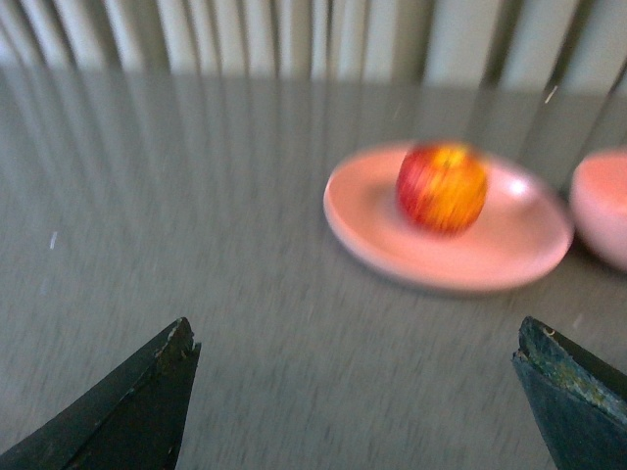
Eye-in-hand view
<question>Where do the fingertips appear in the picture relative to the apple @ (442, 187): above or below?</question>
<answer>below</answer>
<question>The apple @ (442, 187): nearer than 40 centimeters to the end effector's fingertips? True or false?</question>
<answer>true</answer>
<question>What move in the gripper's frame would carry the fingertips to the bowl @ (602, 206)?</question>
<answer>right 19.7 centimeters / down 4.7 centimeters / forward 17.2 centimeters</answer>
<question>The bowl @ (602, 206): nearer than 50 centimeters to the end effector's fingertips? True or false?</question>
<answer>true</answer>
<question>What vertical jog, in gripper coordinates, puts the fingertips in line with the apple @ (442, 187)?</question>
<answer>down 4.0 centimeters</answer>
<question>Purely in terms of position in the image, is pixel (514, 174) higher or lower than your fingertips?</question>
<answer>higher</answer>
